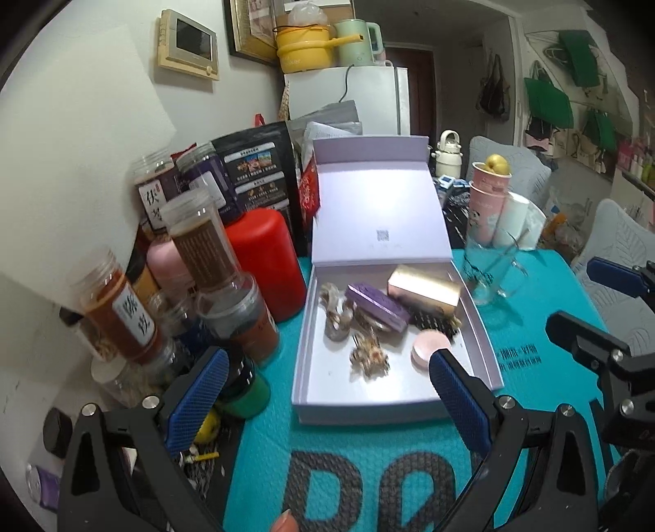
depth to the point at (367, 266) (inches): 14.9
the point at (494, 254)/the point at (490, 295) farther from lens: point at (490, 295)
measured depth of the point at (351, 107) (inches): 20.5
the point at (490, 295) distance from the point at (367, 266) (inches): 8.2
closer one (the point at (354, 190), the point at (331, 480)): point at (331, 480)
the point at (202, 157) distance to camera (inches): 10.9
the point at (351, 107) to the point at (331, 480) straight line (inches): 28.1
